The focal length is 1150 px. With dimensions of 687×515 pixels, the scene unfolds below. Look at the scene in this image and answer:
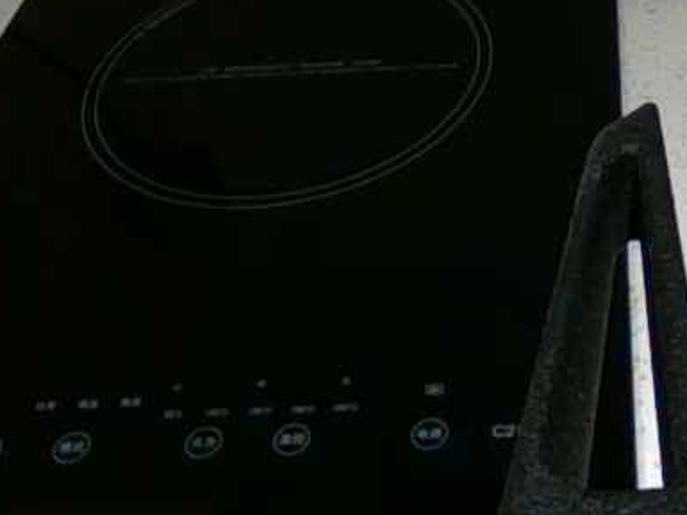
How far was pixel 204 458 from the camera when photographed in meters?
0.41

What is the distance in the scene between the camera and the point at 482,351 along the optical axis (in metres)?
0.41

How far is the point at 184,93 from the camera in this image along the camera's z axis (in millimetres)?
552

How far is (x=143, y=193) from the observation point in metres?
0.51

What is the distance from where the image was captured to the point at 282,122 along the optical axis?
52.3cm

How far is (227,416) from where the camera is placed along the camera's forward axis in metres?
0.42

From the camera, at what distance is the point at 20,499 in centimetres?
41.2

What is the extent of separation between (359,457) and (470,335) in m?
0.06

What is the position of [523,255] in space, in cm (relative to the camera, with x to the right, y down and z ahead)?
(6.9, -0.1, 43.8)

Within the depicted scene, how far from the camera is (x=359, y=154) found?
19.65 inches

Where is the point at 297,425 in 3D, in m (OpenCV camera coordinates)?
(-0.013, 0.056, 0.406)

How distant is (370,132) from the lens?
50.8cm

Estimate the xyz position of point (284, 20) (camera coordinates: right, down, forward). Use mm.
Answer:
(-27, -118, 581)

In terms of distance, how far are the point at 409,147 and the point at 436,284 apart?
82 millimetres
